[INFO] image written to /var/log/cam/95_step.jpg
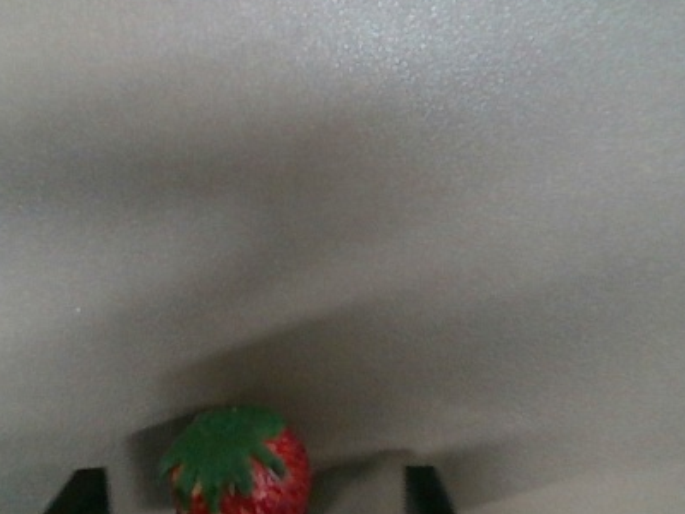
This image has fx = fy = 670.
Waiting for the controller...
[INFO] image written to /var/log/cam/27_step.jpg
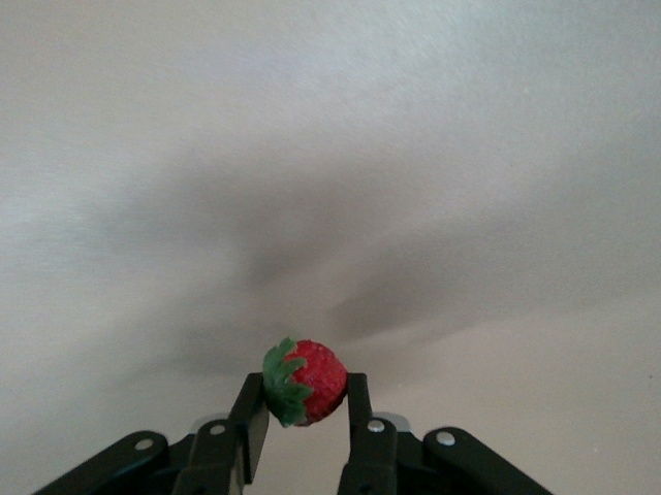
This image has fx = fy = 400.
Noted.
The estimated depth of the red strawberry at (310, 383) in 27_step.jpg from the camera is 0.14 metres.
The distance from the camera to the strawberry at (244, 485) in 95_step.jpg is 0.14 metres.
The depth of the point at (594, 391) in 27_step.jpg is 0.20 metres.
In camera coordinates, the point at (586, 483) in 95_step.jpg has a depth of 0.17 metres.
